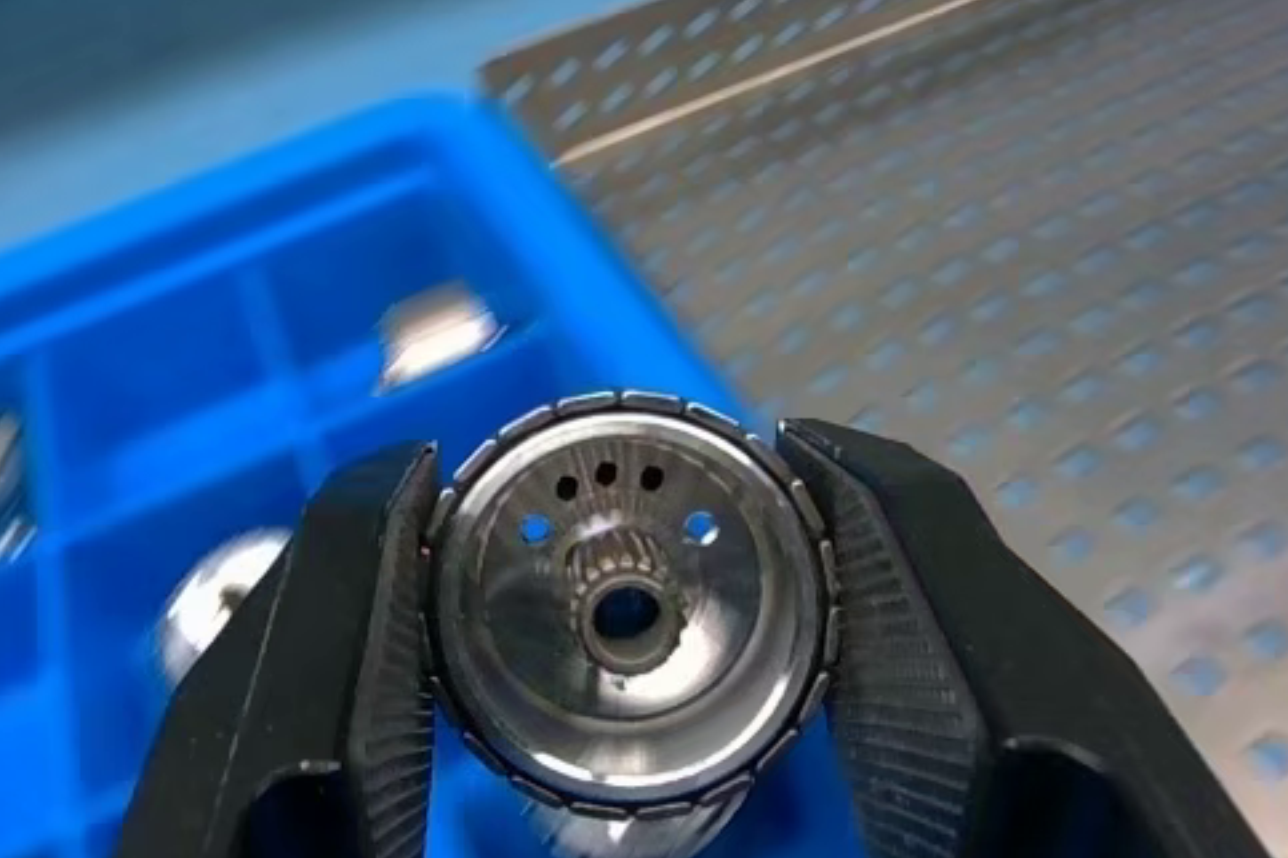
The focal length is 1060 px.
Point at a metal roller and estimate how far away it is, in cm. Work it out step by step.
Position in the image: (633, 595)
Edges: (490, 439), (760, 769)
Apparent span = sqrt((760 - 490)**2 + (769 - 439)**2) = 426 px
Physical span ~ 3.6 cm
Distance = focal length * physical span / apparent span = 1060 * 3.6 / 426 = 9.0 cm
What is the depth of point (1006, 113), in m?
0.30
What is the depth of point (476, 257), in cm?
23.2
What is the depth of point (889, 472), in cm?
8.7
